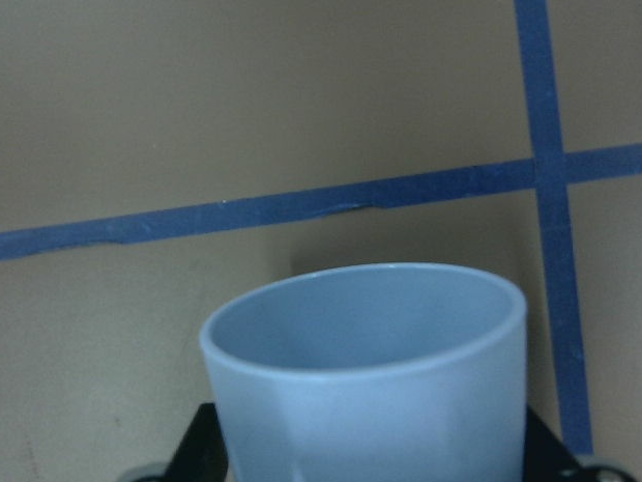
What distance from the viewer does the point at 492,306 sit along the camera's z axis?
6.17 inches

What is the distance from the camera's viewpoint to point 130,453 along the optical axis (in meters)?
0.173

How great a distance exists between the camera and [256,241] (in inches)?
6.48

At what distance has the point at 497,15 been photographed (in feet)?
0.506

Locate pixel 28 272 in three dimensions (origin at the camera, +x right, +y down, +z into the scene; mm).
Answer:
(-104, 11, 170)

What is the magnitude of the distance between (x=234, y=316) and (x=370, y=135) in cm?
7.4

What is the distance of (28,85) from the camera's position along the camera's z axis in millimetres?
165

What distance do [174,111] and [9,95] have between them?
0.191ft

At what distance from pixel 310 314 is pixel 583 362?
9.4 cm

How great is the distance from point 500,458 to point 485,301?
59mm

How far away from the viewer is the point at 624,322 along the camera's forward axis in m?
0.160

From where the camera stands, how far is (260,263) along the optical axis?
165 millimetres

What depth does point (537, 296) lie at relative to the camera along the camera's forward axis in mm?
161

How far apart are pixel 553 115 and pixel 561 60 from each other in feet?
0.058

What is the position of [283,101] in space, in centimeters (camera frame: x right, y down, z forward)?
(-1.3, -4.7, 16.0)

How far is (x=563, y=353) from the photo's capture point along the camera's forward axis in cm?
16.1

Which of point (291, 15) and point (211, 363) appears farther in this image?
point (291, 15)

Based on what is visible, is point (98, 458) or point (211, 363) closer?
point (211, 363)

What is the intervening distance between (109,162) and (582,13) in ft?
0.536

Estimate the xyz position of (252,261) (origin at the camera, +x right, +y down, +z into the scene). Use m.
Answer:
(-0.024, 0.007, 0.165)
